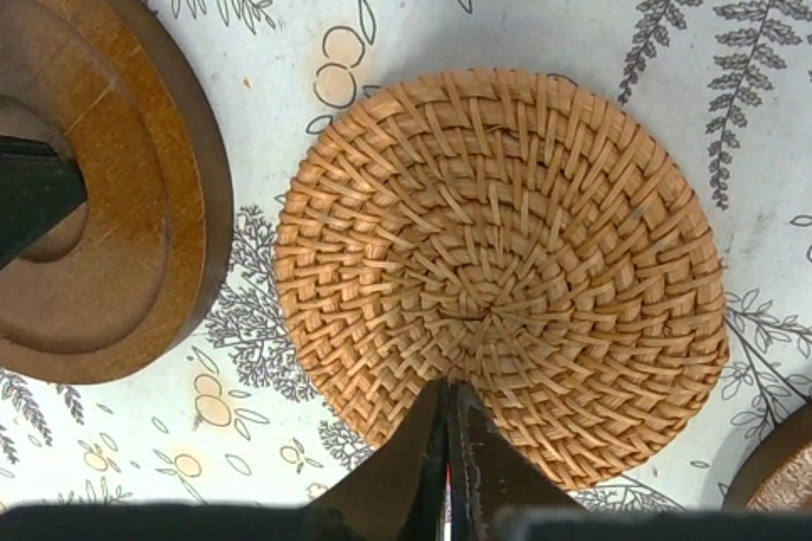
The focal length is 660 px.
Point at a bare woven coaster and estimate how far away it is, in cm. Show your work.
Location: (486, 229)
Opposite edges: (282, 220), (722, 317)
Size in the image = sqrt((722 - 282)**2 + (317 - 220)**2) = 451 px
True size ~ 9.4 cm
Distance from the camera = focal length * true size / size in the image = 660 * 9.4 / 451 = 13.8 cm
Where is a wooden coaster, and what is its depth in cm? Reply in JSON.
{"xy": [34, 47], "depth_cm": 14.0}
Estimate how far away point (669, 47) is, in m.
0.118
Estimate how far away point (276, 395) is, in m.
0.173
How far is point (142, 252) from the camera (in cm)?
15.6
